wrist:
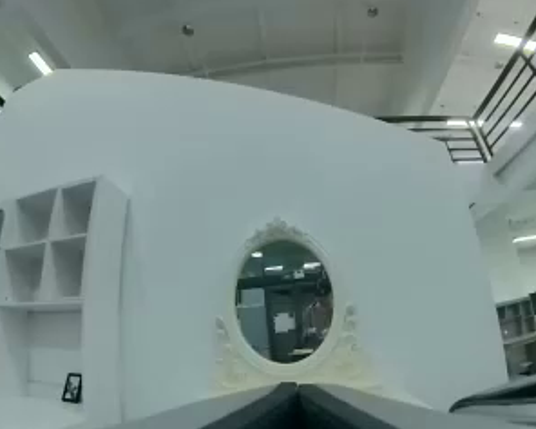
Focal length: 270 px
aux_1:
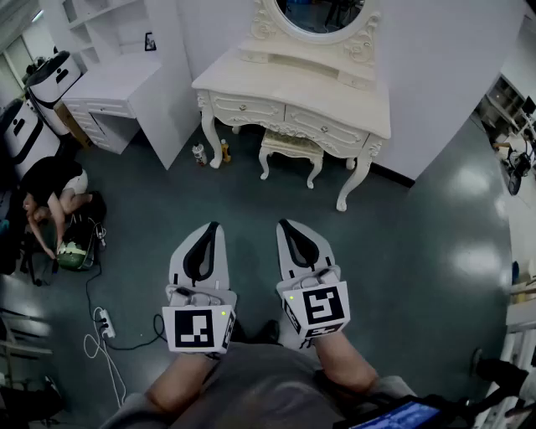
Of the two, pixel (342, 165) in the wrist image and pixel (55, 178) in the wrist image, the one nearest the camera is pixel (342, 165) in the wrist image.
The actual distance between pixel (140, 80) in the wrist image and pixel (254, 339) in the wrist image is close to 2.08 metres.
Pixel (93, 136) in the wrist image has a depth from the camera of 1.83 metres.
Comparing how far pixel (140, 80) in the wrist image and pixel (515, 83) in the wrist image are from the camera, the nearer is pixel (140, 80) in the wrist image.
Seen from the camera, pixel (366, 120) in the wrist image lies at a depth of 1.59 metres.
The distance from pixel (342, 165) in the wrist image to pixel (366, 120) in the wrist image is 0.39 metres.
